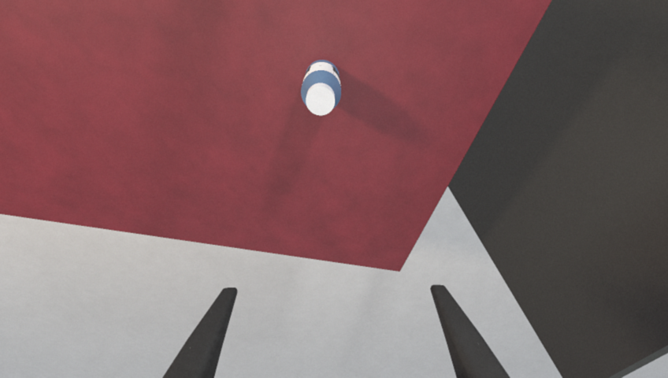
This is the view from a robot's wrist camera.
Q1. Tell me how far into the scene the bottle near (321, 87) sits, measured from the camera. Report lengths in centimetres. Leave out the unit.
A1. 28

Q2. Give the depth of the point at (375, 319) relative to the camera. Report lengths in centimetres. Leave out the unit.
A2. 218

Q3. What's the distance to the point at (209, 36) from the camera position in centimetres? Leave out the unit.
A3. 34

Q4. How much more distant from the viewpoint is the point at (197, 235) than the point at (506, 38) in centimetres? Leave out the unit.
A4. 18

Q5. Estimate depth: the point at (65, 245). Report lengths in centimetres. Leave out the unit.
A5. 168

